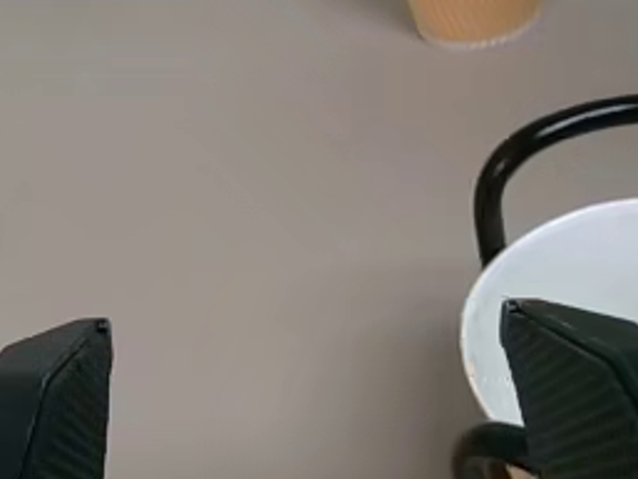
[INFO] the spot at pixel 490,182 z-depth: 22.5 cm
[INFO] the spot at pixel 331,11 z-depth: 44.6 cm
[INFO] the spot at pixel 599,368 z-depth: 8.4 cm
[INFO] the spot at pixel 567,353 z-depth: 9.1 cm
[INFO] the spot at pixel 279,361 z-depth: 31.9 cm
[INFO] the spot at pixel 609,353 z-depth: 8.5 cm
